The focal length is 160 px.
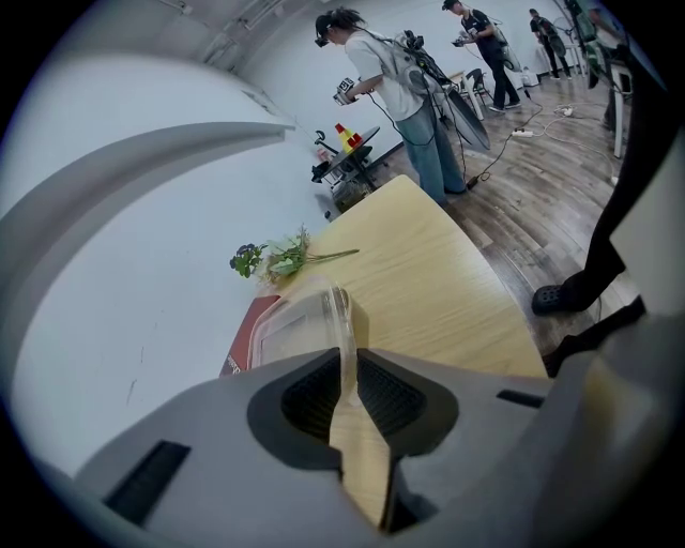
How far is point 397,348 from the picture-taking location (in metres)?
0.14

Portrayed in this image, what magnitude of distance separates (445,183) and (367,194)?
1008 mm

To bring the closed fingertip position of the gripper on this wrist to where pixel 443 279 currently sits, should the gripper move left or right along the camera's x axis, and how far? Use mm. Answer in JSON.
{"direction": "right", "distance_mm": 92}

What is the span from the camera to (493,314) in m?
0.10

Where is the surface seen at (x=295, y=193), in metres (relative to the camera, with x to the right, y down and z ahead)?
(-0.415, -0.665, 1.268)

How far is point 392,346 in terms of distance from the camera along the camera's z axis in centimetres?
14.5

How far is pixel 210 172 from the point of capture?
611 millimetres

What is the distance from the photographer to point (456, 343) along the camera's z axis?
0.11 m

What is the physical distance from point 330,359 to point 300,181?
1707 mm

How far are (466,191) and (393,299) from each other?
55.63 inches

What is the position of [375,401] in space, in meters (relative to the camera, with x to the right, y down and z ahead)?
(0.019, 0.084, 0.086)

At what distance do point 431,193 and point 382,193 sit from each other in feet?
3.40

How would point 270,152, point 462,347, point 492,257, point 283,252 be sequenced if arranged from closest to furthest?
point 462,347 → point 283,252 → point 492,257 → point 270,152

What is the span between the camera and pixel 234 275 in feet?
1.74

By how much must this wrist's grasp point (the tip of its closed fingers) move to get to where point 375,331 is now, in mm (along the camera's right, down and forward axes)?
(25, 12, 58)

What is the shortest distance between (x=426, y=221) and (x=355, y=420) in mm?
254

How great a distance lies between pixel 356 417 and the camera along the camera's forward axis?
0.12m

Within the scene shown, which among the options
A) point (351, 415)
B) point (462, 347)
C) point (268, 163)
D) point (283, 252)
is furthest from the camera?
point (268, 163)

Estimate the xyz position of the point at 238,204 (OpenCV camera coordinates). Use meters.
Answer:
(-0.534, -0.332, 0.693)

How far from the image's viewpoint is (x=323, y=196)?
1766mm

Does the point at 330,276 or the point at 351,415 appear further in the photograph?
the point at 330,276

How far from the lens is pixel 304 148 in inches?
86.79

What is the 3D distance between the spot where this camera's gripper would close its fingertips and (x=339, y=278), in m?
0.16

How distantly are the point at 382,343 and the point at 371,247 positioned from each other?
0.498ft

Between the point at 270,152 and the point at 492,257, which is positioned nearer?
the point at 492,257

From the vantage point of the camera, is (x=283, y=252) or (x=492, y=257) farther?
(x=492, y=257)

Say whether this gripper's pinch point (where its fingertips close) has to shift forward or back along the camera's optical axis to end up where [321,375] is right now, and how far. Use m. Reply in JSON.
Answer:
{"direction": "back", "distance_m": 0.029}
